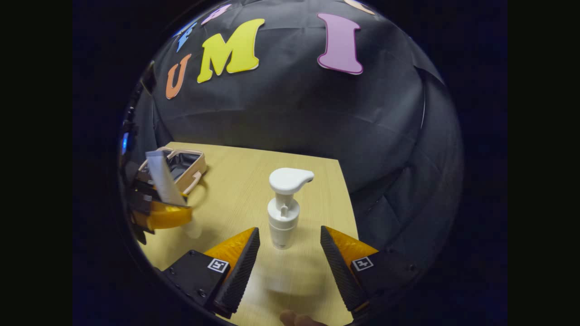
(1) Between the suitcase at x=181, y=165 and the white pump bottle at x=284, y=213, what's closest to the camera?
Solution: The white pump bottle.
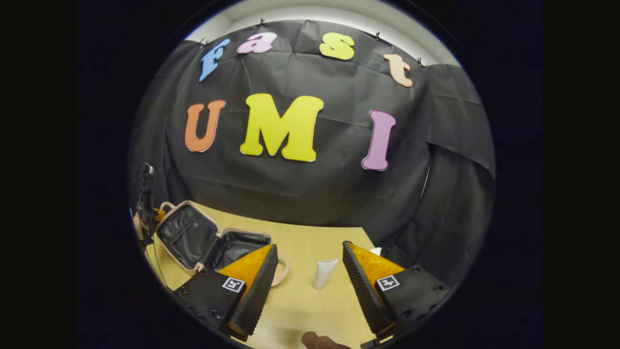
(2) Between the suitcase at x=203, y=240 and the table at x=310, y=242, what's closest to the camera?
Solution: The suitcase.
